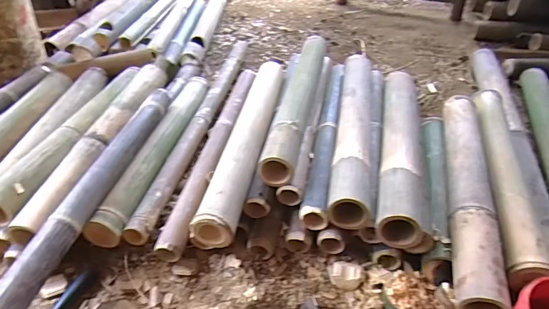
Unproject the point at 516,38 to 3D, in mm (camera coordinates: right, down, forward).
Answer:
(922, -443, 1531)

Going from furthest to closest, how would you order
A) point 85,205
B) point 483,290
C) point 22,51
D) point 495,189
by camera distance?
point 22,51
point 495,189
point 85,205
point 483,290

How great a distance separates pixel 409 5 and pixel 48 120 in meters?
1.565

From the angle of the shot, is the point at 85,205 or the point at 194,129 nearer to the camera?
the point at 85,205

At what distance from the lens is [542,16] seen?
1449 mm

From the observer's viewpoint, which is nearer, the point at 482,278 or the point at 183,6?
the point at 482,278

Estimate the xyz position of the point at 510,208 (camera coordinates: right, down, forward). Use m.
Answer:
(0.466, 0.107, 0.794)

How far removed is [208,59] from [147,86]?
406 millimetres

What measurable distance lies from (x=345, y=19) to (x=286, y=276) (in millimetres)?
1296

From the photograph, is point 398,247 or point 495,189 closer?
point 398,247

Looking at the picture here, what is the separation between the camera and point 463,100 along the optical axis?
105.5 centimetres

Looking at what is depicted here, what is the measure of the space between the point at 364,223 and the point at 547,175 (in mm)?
554

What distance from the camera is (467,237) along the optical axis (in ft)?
2.395

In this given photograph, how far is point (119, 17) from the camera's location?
1.376 meters

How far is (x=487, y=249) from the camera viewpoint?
703 mm

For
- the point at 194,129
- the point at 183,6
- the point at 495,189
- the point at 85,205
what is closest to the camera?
the point at 85,205

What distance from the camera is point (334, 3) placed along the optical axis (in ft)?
6.110

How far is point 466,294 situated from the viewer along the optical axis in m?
0.663

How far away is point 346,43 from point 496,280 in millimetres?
1136

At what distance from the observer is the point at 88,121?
0.958 metres

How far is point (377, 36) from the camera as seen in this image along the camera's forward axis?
1641 millimetres

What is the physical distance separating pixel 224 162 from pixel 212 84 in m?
0.448

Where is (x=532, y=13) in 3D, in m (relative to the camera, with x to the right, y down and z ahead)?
(0.938, -0.510, 1.459)
